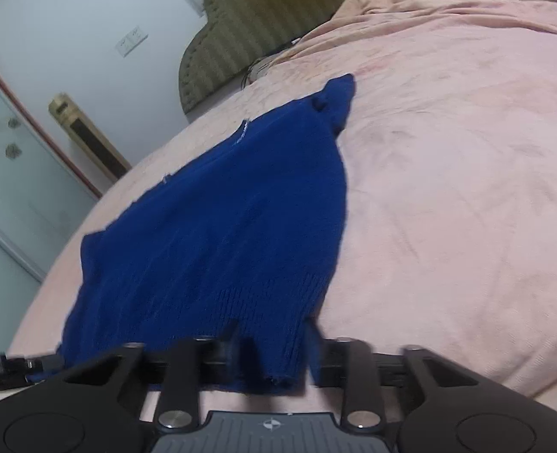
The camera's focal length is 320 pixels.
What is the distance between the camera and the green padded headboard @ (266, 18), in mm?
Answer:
Approx. 1396 millimetres.
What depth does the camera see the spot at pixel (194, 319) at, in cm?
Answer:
Approx. 18.4 centimetres.
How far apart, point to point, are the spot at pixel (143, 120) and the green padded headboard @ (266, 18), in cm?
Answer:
Approx. 84.7 centimetres.
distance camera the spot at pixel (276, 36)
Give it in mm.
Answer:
Approx. 1457 millimetres.
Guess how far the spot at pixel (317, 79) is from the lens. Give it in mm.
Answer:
Approx. 480 millimetres.
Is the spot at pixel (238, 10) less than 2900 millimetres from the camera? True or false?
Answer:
True.
